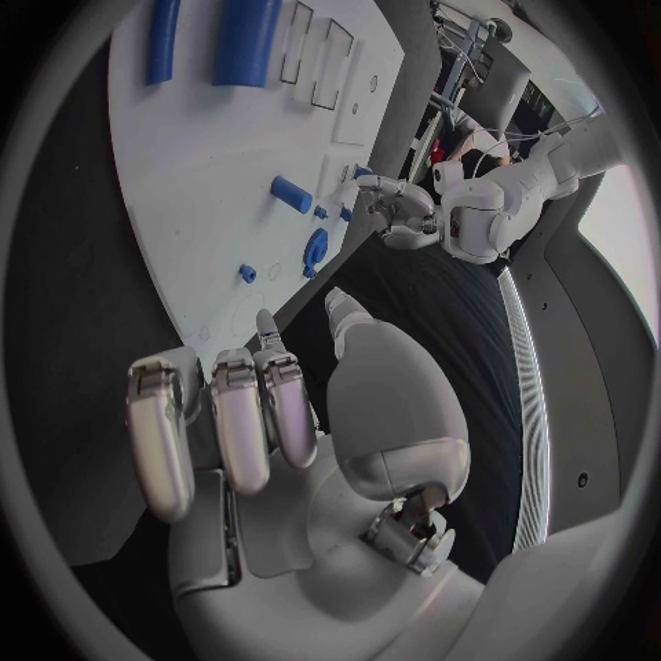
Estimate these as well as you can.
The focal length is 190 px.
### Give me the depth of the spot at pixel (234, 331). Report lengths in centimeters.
23.5 centimeters or so.

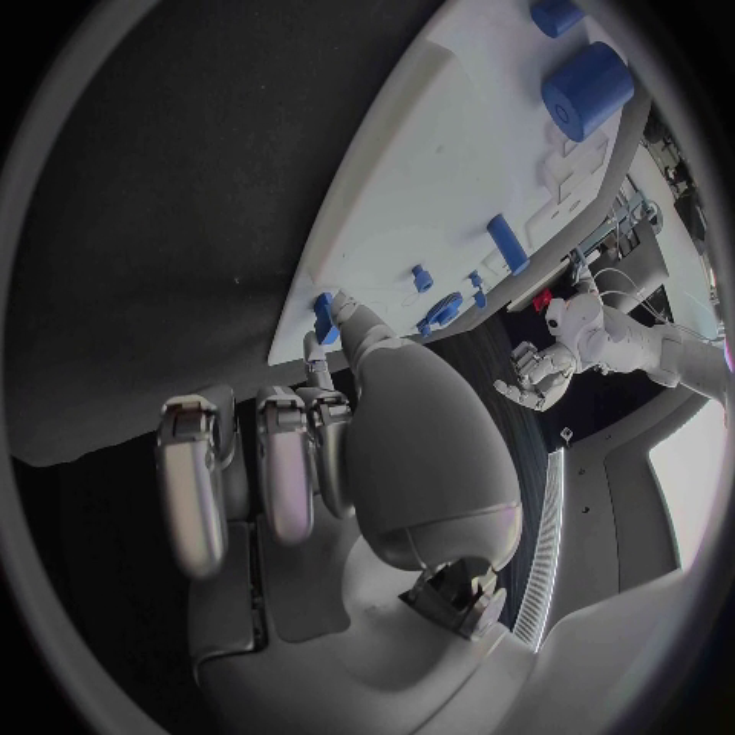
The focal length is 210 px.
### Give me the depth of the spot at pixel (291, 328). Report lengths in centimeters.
16.3 centimeters or so.

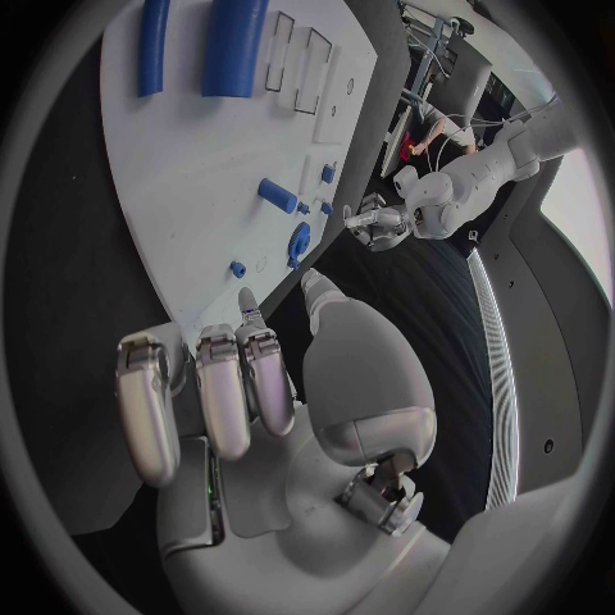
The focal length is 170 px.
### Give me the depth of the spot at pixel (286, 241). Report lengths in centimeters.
29.0 centimeters or so.

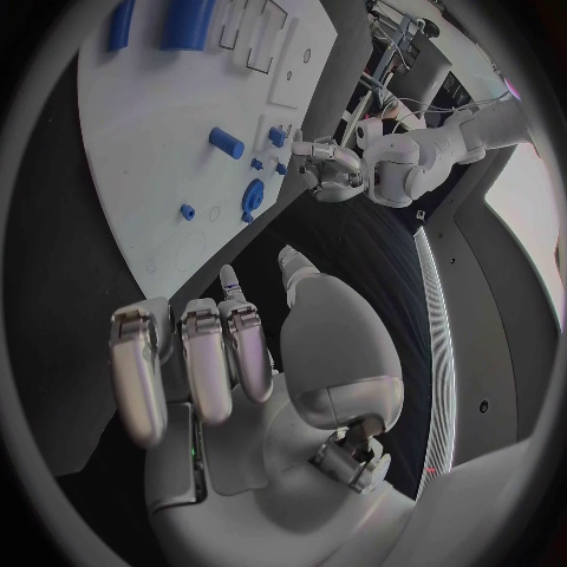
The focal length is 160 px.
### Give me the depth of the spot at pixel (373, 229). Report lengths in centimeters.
149.9 centimeters or so.

